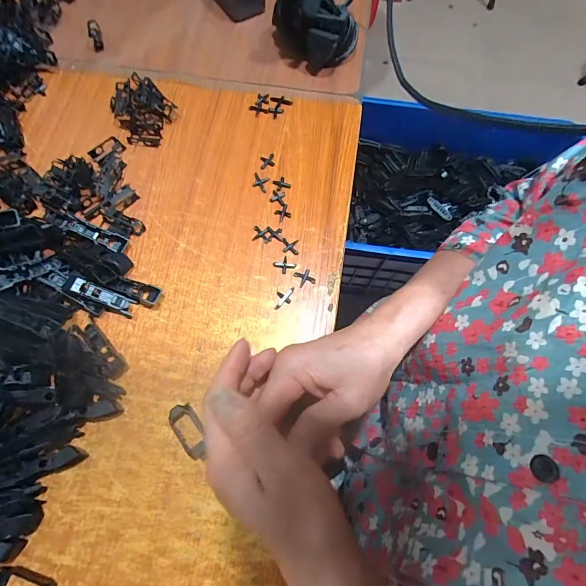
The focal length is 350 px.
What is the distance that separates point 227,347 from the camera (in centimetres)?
34.8

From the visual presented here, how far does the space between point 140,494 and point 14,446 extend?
113 mm

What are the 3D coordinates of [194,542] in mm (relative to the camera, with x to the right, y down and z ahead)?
(-83, 209, 294)

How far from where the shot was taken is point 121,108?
0.441 meters

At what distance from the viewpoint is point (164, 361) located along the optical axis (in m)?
0.345

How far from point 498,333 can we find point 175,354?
10.98 inches

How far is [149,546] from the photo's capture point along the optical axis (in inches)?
11.53

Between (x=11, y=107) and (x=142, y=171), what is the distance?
19.9cm

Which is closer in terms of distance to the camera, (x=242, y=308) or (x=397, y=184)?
(x=242, y=308)

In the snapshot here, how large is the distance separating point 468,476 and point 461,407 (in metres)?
0.042

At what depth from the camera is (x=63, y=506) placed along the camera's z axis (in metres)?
0.303

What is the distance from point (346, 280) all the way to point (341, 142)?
51.6 centimetres

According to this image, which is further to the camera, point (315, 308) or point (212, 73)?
point (212, 73)

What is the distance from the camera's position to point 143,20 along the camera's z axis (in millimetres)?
515

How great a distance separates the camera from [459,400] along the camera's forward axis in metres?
0.239

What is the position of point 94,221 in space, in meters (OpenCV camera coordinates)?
(-0.225, -0.081, 0.395)

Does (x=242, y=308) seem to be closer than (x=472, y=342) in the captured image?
No

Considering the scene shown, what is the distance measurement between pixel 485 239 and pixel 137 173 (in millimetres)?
383

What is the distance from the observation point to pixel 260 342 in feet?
1.141

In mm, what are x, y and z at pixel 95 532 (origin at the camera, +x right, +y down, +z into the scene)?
(-168, 203, 296)

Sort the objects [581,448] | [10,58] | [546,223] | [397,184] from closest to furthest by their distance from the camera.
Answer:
[581,448] < [546,223] < [10,58] < [397,184]

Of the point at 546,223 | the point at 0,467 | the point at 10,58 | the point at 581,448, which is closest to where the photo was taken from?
the point at 581,448

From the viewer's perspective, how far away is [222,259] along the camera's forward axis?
383 mm
